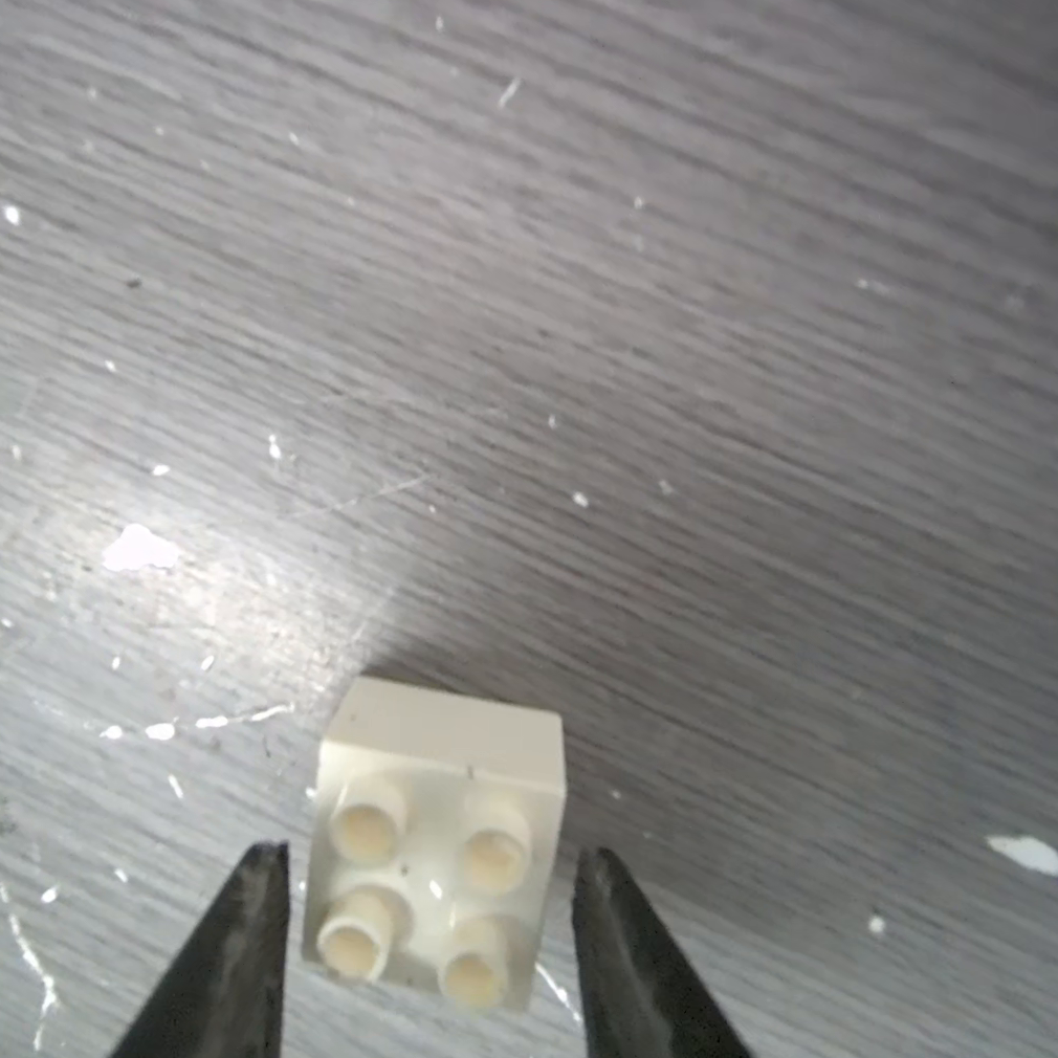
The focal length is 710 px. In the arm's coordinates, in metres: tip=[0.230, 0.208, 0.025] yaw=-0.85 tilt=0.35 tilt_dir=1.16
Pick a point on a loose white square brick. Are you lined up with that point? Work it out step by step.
Loose white square brick: at (440, 750)
Where the gripper would land: (500, 886)
Offset right in the image ≈ -0.007 m
Offset up in the image ≈ 0.019 m
Image right, in the arm's axes = (cos(yaw), sin(yaw)) = (cos(-0.85), sin(-0.85)) = (0.660, -0.751)
Image up, in the arm's axes = (-sin(yaw), cos(yaw)) = (0.751, 0.660)
Move = offset right × image right + offset up × image up = -0.007 × (0.660, -0.751) + 0.019 × (0.751, 0.660) = (0.010, 0.018) m
Goal = tip + move = (0.230, 0.208) + (0.010, 0.018) = (0.240, 0.226) m
Length of the move = √(0.010² + 0.018²) = 0.021 m
Lined up (within 0.02 m)? 0.021 ≥ 0.02, so no
